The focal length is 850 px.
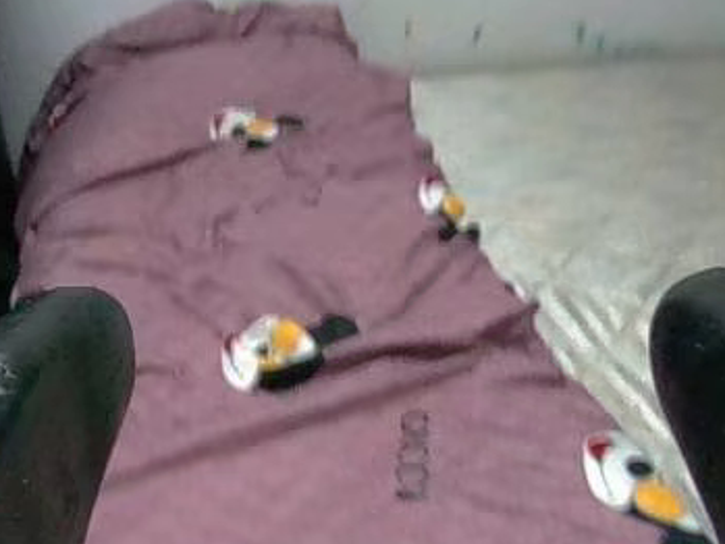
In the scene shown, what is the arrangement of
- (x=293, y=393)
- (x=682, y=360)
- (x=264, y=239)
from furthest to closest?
(x=264, y=239) → (x=293, y=393) → (x=682, y=360)

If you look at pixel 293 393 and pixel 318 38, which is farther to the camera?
pixel 318 38

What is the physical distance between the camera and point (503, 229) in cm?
95.5

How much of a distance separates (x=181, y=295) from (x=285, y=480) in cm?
27.7

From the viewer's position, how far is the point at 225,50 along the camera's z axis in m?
1.23

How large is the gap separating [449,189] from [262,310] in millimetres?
299

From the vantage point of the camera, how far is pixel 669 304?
0.10m

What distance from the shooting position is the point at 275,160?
1.05m

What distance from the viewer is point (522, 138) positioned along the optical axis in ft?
3.90

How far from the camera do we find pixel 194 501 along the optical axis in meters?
0.58

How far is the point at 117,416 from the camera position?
0.333ft

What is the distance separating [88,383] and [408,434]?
0.56 m

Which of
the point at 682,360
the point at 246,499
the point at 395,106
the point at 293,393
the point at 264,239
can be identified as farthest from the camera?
the point at 395,106

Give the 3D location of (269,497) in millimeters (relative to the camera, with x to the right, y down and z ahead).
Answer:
(-65, 155, 580)

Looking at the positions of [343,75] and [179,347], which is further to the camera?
[343,75]

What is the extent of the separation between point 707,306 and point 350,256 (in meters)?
0.76

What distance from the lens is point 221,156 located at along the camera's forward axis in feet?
3.46

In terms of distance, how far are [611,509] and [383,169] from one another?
549 mm

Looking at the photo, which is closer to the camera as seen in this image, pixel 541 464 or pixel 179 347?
pixel 541 464

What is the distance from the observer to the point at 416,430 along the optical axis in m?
0.63

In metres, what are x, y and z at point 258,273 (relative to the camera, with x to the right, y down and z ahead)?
(-0.102, 0.001, 0.828)

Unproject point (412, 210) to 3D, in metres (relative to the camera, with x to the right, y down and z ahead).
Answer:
(0.053, -0.066, 0.922)

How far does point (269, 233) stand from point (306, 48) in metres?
0.46
